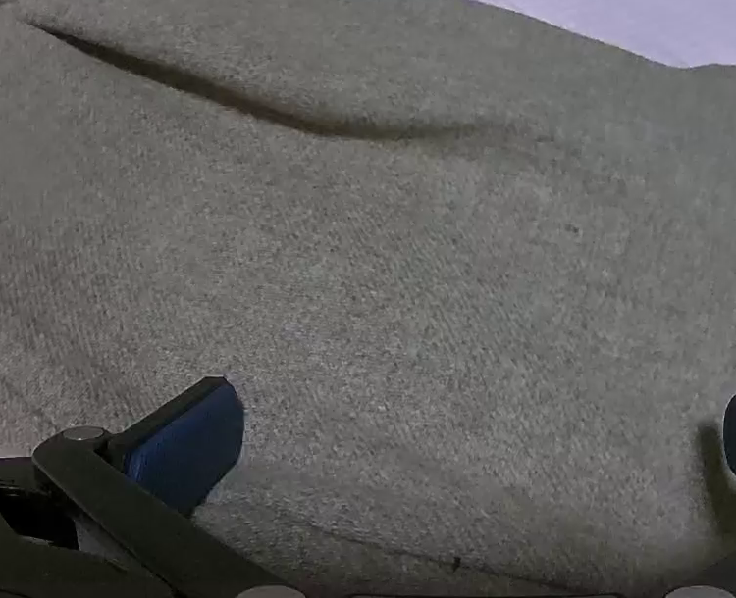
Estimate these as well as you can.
camera depth of the point at (527, 273) ... 19 cm
the point at (339, 448) observed depth ... 15 cm
the point at (641, 277) z-depth ... 19 cm
the point at (730, 85) or the point at (30, 227) nearer camera ... the point at (30, 227)
the point at (641, 277) to the point at (30, 227) straight line ... 16 cm
far object the point at (585, 327) vs the point at (499, 531) ... the point at (585, 327)
